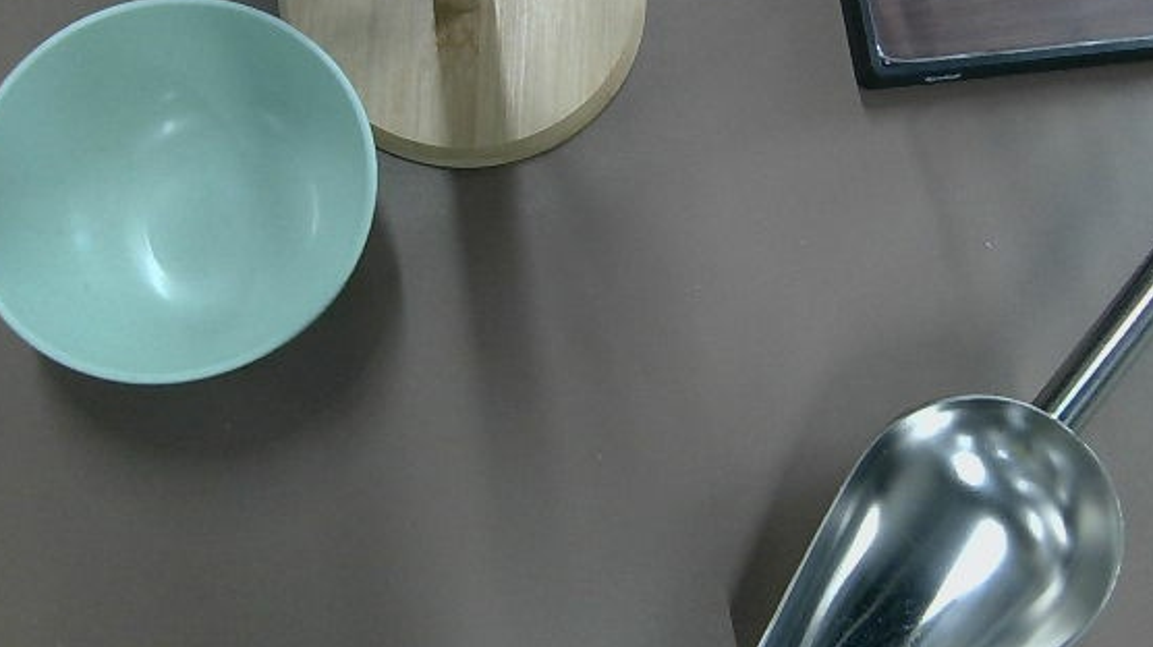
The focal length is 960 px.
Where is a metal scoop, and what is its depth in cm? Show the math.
Pixel: (963, 556)
Endpoints: (927, 404), (1110, 587)
Span in pixels = √((1110 - 927)² + (587 - 404)²) = 259 px
Actual span ≈ 8.7 cm
Distance from the camera = focal length × actual span / span in pixels = 960 × 8.7 / 259 = 32.2 cm
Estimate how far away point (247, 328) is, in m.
0.34
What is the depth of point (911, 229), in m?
0.39
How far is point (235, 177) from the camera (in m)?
0.37
